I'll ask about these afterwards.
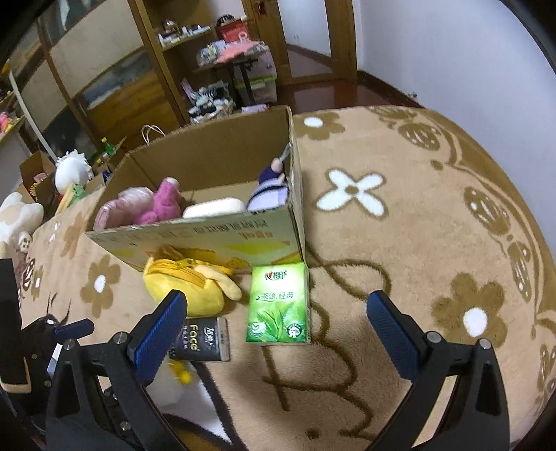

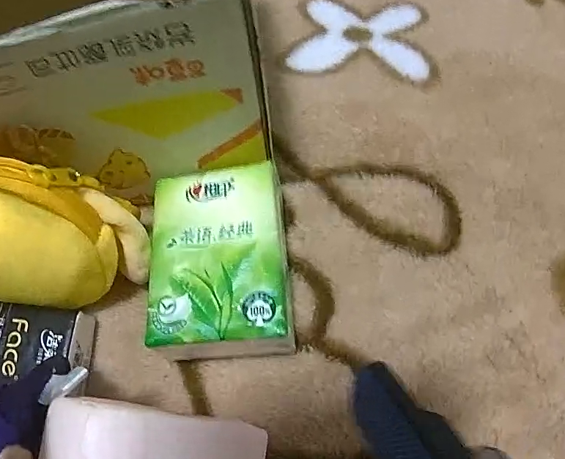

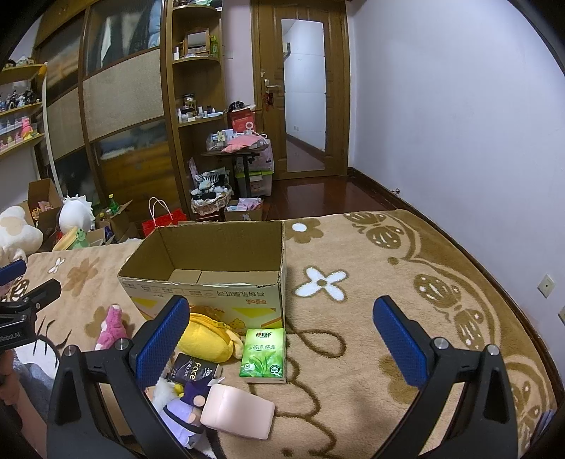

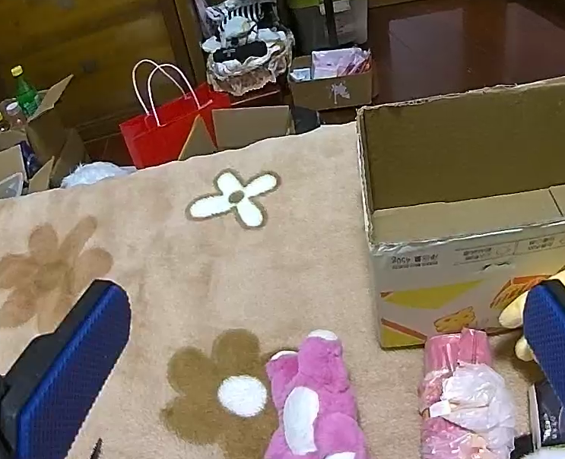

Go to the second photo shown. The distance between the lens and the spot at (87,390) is 173 millimeters.
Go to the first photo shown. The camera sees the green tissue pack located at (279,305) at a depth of 174 millimeters.
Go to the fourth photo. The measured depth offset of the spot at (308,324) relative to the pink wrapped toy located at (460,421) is 104 millimeters.
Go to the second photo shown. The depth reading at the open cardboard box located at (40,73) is 125 millimeters.
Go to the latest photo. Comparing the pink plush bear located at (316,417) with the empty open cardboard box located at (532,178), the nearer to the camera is the pink plush bear.
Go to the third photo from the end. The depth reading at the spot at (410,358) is 175 millimeters.
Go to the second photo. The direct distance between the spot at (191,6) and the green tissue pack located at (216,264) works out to 91 millimeters.
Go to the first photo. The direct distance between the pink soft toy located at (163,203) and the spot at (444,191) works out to 378 millimeters.
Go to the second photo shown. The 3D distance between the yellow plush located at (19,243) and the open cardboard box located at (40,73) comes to 65 millimeters.
